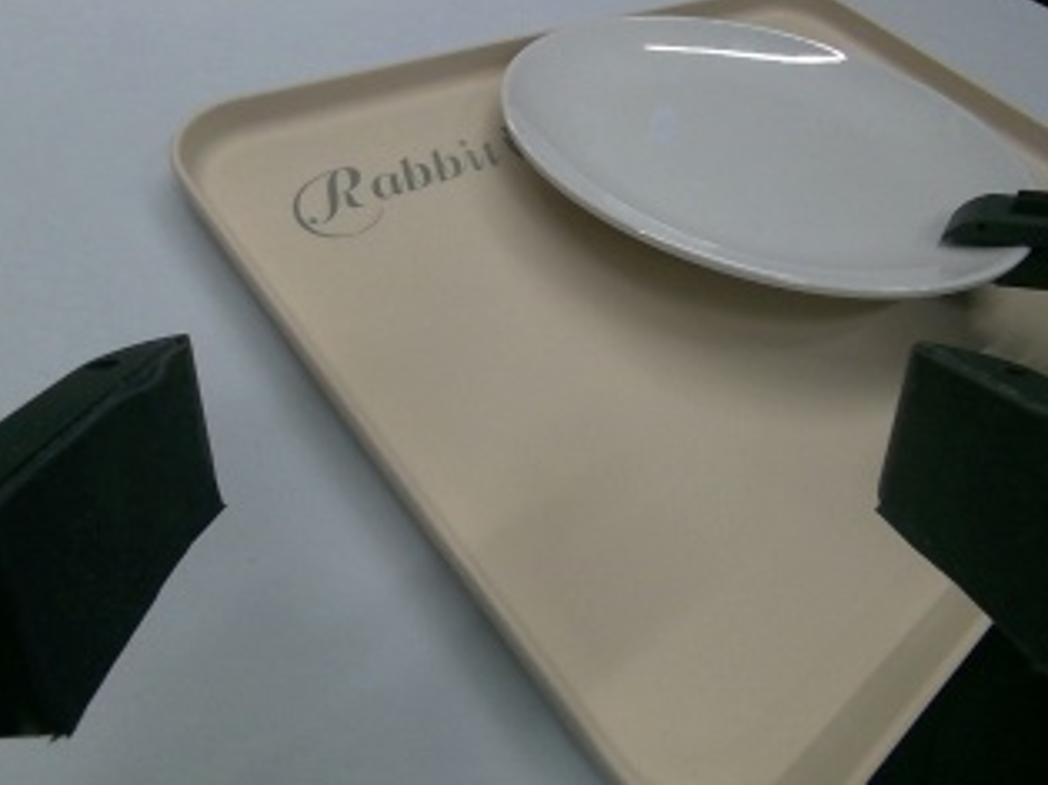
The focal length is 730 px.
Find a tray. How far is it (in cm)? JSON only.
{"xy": [619, 409], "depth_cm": 21.1}
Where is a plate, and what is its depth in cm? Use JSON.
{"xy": [786, 162], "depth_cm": 30.9}
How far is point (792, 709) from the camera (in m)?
0.166
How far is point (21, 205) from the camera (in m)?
0.217
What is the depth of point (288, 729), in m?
0.144
